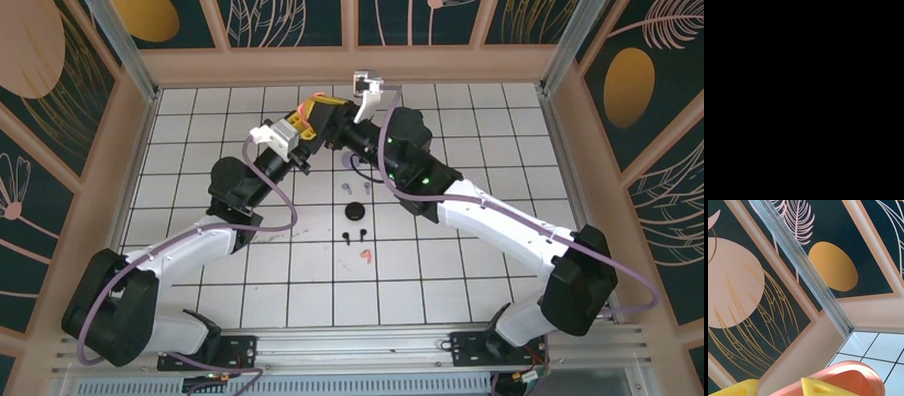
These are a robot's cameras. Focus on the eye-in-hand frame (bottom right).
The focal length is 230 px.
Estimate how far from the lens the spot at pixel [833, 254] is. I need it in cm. That's 69.1 cm.
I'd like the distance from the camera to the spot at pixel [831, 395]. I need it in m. 0.075 m.
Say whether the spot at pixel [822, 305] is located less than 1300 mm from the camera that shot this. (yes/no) Yes
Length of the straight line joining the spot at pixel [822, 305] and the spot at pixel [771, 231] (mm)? I'd say 303 mm.
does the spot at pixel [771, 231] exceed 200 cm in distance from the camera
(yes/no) No
